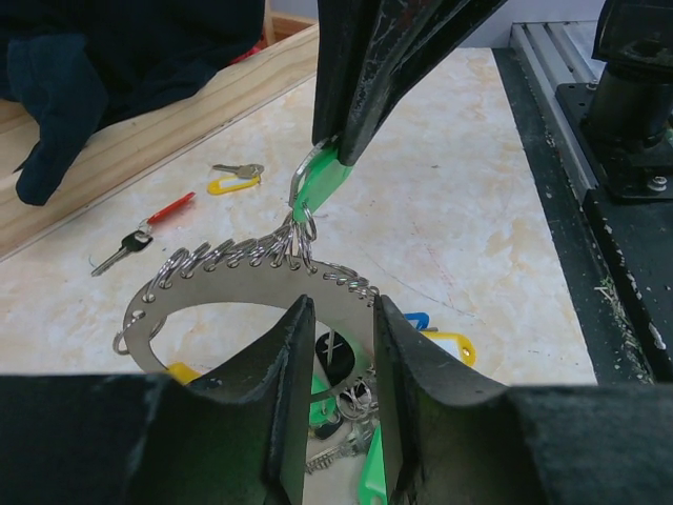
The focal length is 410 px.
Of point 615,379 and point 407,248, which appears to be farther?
point 407,248

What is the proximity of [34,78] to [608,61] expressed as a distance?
0.446m

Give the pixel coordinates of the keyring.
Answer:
(242, 289)

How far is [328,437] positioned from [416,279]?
4.89 inches

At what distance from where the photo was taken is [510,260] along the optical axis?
30.1cm

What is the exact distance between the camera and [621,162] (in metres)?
0.352

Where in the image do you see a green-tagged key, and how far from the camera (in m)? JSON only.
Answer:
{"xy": [320, 184], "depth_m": 0.134}

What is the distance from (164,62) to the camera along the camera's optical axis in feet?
1.364

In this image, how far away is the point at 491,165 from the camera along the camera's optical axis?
1.250ft

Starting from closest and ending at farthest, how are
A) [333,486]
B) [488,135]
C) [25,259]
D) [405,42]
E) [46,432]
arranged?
[46,432] < [405,42] < [333,486] < [25,259] < [488,135]

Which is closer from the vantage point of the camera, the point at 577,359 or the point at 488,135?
the point at 577,359

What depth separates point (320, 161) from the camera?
0.420ft

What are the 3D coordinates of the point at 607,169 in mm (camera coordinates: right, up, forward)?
(227, 71, 348)

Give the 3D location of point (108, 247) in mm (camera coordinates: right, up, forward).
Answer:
(-194, 4, 339)

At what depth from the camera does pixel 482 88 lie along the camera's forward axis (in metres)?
0.483

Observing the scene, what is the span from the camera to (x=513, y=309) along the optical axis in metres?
0.271

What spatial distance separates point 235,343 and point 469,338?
0.151 meters

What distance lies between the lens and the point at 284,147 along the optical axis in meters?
0.425

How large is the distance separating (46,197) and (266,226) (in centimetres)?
16.8
